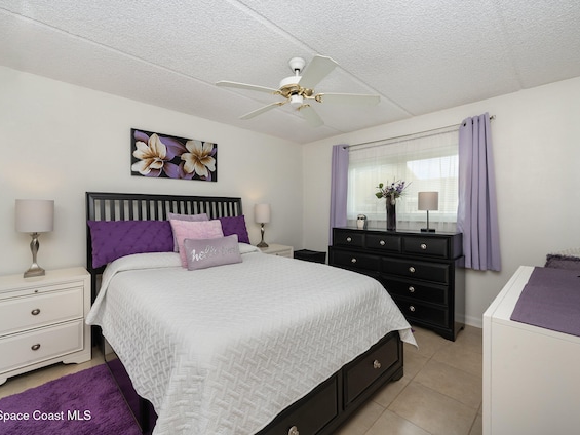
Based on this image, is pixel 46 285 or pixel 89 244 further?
pixel 89 244

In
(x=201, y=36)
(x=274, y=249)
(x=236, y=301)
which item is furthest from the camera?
(x=274, y=249)

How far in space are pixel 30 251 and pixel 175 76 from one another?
1.99 metres

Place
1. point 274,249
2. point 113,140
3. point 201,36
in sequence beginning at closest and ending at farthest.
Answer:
point 201,36 → point 113,140 → point 274,249

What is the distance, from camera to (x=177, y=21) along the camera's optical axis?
1.65m

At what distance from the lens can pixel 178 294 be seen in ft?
5.19

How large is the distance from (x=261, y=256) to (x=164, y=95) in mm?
1937

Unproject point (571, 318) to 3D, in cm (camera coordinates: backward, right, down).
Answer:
(-109, 110, 40)

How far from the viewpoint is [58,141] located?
2416 mm

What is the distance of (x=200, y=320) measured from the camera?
1.23 m

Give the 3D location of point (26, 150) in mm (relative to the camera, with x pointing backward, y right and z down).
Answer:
(-2268, -2274, -579)

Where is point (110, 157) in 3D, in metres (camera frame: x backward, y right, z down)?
(-2.72, -1.85, -0.62)

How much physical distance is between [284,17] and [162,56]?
1.02 meters

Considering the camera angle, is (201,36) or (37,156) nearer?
(201,36)

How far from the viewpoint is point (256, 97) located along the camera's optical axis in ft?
9.21

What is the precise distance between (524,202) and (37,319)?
14.3 feet

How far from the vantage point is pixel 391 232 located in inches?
123

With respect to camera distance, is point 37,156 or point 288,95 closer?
point 288,95

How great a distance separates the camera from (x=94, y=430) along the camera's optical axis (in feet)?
4.96

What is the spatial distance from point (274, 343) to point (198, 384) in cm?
35

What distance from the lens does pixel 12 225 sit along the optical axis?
2223 millimetres

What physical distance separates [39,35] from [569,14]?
10.9ft

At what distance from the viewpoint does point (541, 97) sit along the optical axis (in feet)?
8.56
